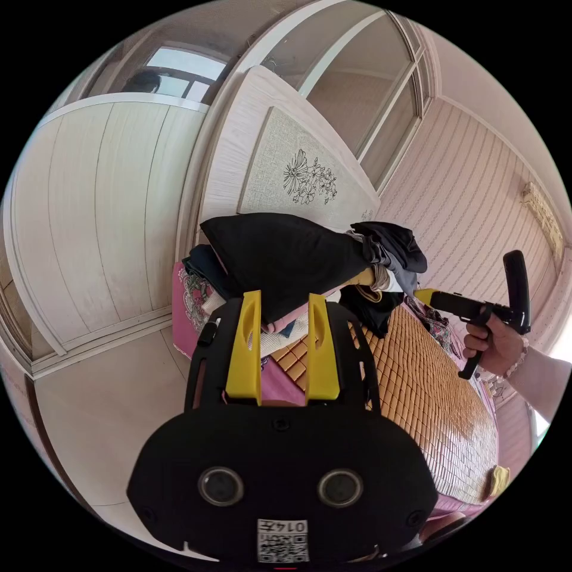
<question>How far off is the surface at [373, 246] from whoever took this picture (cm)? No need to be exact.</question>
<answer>roughly 44 centimeters</answer>
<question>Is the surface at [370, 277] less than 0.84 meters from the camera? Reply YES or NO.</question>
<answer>YES</answer>
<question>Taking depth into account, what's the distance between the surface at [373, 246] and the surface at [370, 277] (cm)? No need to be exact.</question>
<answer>roughly 9 centimeters</answer>
